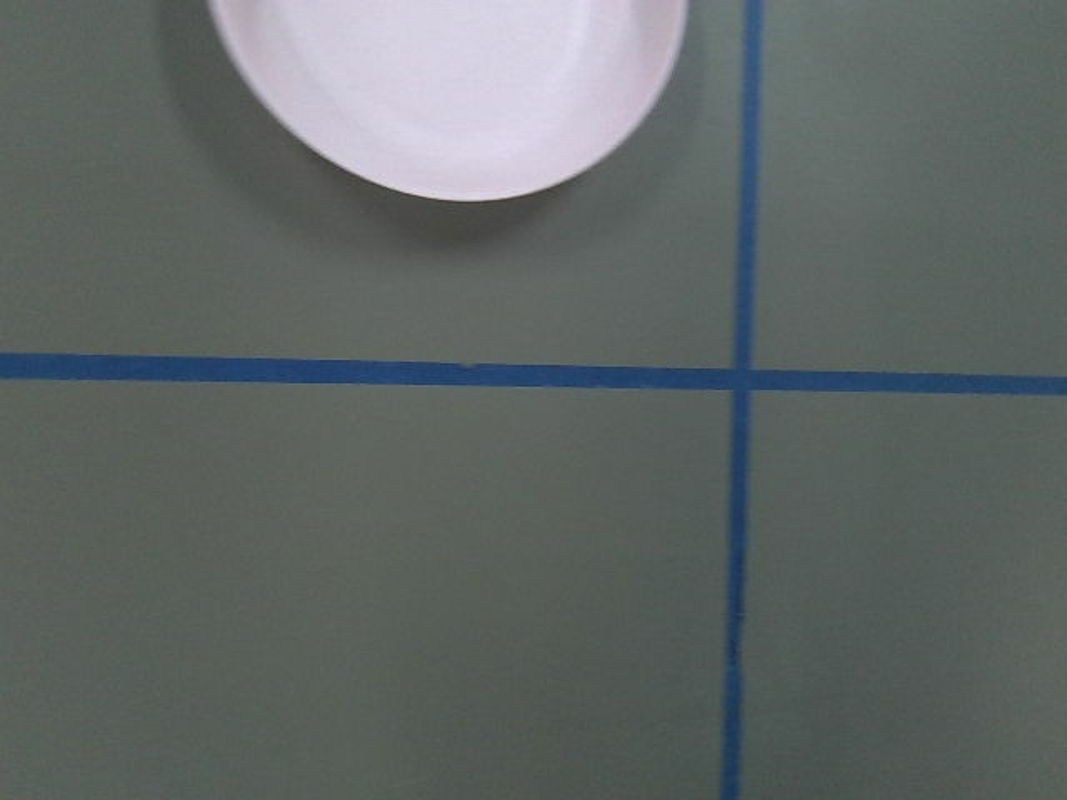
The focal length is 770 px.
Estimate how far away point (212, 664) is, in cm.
31.5
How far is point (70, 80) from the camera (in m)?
0.31
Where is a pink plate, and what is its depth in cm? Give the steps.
Location: (439, 99)
Endpoints: (262, 100), (656, 100)
Span in pixels = 656 - 262 = 394 px
Physical span ≈ 16.0 cm
Depth = focal length * physical span / span in pixels = 770 * 16.0 / 394 = 31.3 cm
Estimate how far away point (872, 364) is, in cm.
38.8
